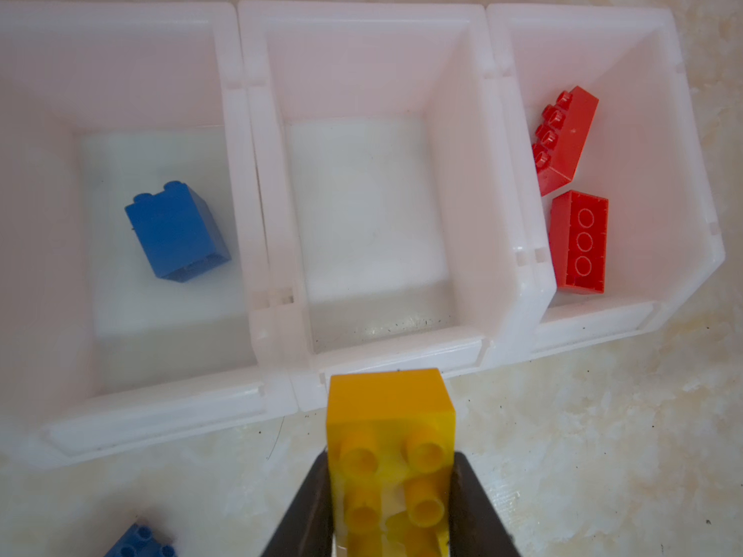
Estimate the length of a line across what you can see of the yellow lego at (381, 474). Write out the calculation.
Physical size ≈ 2.9 cm
Edge pixels: (330, 478), (451, 470)
Apparent size = √((451 - 330)² + (478 - 470)²) = 121 px
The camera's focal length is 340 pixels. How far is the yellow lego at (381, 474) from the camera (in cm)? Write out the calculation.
Depth = focal length · physical size / apparent size = 340 · 2.9 / 121 = 8.1 cm
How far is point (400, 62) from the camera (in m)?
0.186
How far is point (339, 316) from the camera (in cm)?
21.8
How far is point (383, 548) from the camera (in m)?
0.084
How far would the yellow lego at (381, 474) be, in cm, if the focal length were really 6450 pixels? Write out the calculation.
Depth = focal length · physical size / apparent size = 6450 · 2.9 / 121 = 154.6 cm
